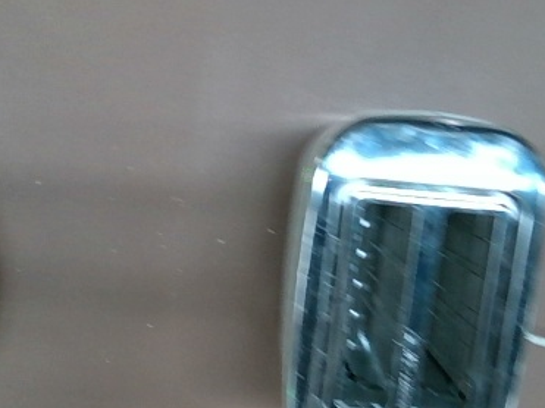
between the surface at (407,125) and the surface at (250,251) which is further from camera
Answer in a sentence.
The surface at (250,251) is deeper.

I'd like the distance from the camera to the surface at (431,90). I need it in inches. Tell me briefly.
Around 20.6 inches.

Please determine whether the surface at (78,28) is closer to the camera than the toaster at (417,300). Return a boolean. It may not be in the frame, in which case answer 'n/a'.
False

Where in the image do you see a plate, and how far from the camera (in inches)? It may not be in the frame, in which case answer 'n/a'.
n/a

